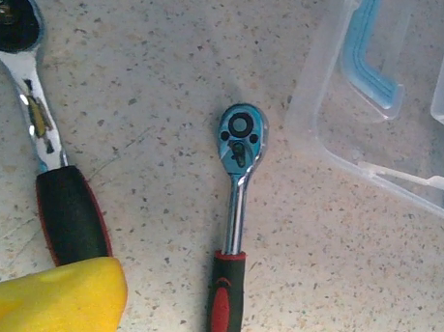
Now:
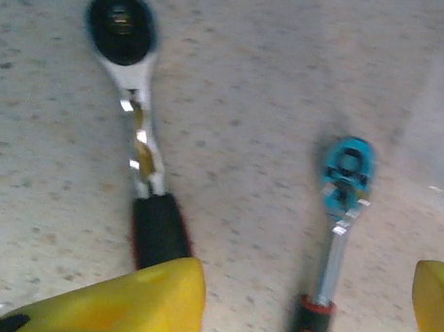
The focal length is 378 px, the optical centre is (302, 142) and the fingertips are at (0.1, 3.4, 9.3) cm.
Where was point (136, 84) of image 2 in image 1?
[27, 71]
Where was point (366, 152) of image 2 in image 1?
[254, 114]
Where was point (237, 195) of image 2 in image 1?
[142, 166]
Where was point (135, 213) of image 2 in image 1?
[39, 186]
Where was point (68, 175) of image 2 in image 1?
out of view
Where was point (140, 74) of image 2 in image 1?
[30, 61]
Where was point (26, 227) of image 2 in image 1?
out of view
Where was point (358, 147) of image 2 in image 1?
[246, 110]
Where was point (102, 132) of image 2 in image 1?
out of view
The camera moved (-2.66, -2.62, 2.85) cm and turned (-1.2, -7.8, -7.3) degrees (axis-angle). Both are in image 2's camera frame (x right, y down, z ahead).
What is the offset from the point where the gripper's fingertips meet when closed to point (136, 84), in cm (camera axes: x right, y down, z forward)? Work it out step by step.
In image 1: (27, 71)
Lens distortion: small
With the camera's turn undone = (27, 71) rotated by (1.2, 7.8, 7.3) degrees = (108, 40)
Shift in y = 40 - 84 = -44 px
Pixels from centre = 40 - 142 = -102 px
Depth = (focal length · move down - pixels from centre · move ahead) / shift = (378 · (-2.62) - (-102) · 2.85) / (-44) = (-990.36 - (-290.7)) / (-44) = -699.66 / (-44) = 15.9 cm
Right of the camera = (x - centre x) · depth / focal length = (136 - 302) · 15.9 / 378 = -7.0 cm
Down from the camera = (y - centre y) · depth / focal length = (84 - 142) · 15.9 / 378 = -2.4 cm
From the fingertips = (right, down, depth) - fingertips = (-7.0, -2.4, 15.9) - (0.1, 3.4, 9.3) = (-7.1, -5.8, 6.6) cm
Is that point where the fingertips would close? no
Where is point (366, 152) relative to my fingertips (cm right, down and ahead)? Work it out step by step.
In image 1: (254, 114)
Lens distortion: small
With the camera's turn undone = (254, 114) rotated by (1.2, 7.8, 7.3) degrees = (310, 104)
Shift in x = 310 - 366 = -56 px
Pixels from centre = 310 - 302 = 8 px
Depth = (focal length · move right - pixels from centre · move ahead) / shift = (378 · (-2.66) - 8 · 2.85) / (-56) = (-1005.48 - 22.8) / (-56) = -1028.28 / (-56) = 18.4 cm
Right of the camera = (x - centre x) · depth / focal length = (366 - 302) · 18.4 / 378 = 3.1 cm
Down from the camera = (y - centre y) · depth / focal length = (152 - 142) · 18.4 / 378 = 0.5 cm
From the fingertips = (right, down, depth) - fingertips = (3.1, 0.5, 18.4) - (0.1, 3.4, 9.3) = (3.0, -2.9, 9.1) cm
Is that point where the fingertips would close? no
